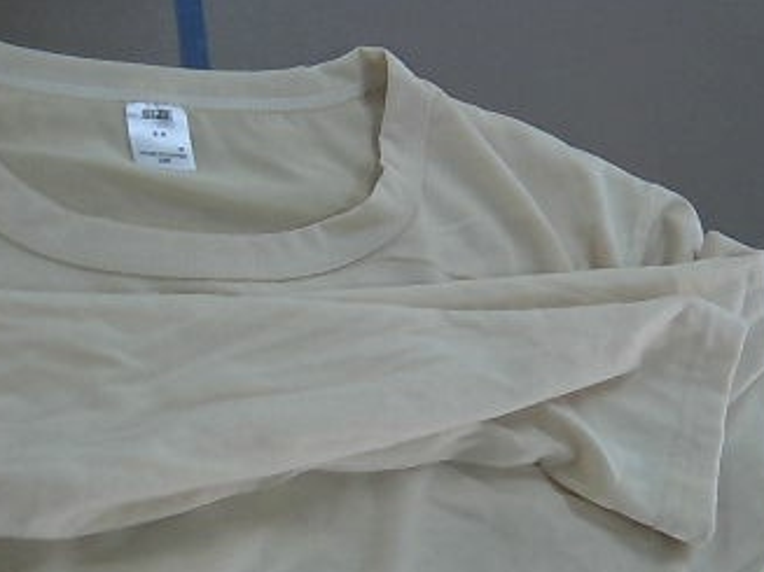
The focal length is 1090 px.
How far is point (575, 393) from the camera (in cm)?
38.2
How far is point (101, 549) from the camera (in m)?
0.303
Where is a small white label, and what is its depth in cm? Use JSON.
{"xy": [157, 127], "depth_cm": 36.5}
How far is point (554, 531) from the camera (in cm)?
36.2
